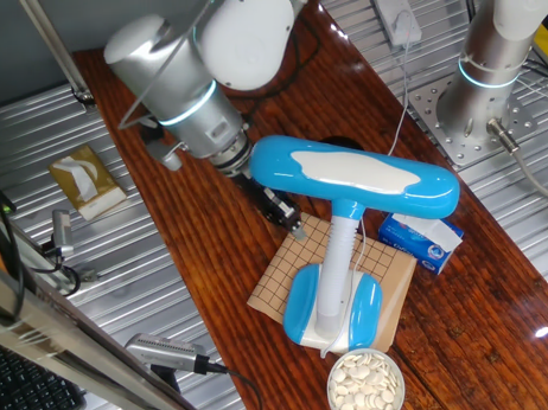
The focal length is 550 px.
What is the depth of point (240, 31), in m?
0.627
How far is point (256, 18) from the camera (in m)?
0.628
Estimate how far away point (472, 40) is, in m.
1.020
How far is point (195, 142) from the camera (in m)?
0.792
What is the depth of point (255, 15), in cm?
62.6
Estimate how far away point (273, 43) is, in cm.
64.8
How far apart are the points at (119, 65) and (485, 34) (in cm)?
62.1
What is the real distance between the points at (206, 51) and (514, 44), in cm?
58.3
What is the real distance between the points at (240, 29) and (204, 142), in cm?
21.6
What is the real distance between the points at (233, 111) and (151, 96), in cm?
12.0
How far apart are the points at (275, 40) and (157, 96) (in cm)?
20.0
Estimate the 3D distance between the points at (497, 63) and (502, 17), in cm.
11.3
